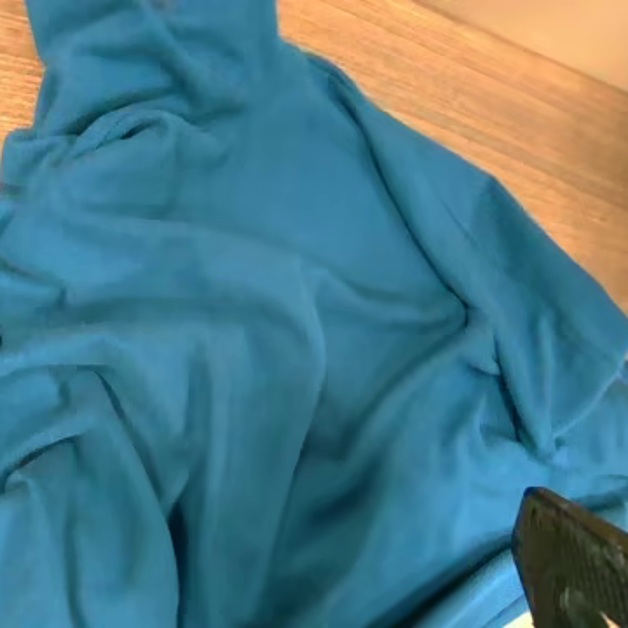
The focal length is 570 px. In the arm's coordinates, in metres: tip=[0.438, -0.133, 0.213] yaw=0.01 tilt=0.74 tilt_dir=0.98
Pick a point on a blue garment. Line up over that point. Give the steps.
Blue garment: at (241, 351)
Going straight down, the gripper lands at: (53, 434)
Offset right in the image ≈ 0.098 m
Offset up in the image ≈ 0.043 m
Image right, in the arm's axes = (cos(yaw), sin(yaw)) = (cos(0.01), sin(0.01)) = (1.000, 0.010)
Image up, in the arm's axes = (-sin(yaw), cos(yaw)) = (-0.010, 1.000)
Move = offset right × image right + offset up × image up = 0.098 × (1.000, 0.010) + 0.043 × (-0.010, 1.000) = (0.098, 0.044) m
Target = tip + move = (0.438, -0.133) + (0.098, 0.044) = (0.536, -0.089) m
Distance to move = √(0.098² + 0.044²) = 0.107 m
Lined up to begin with (within 0.02 m)? 0.107 ≥ 0.02, so no
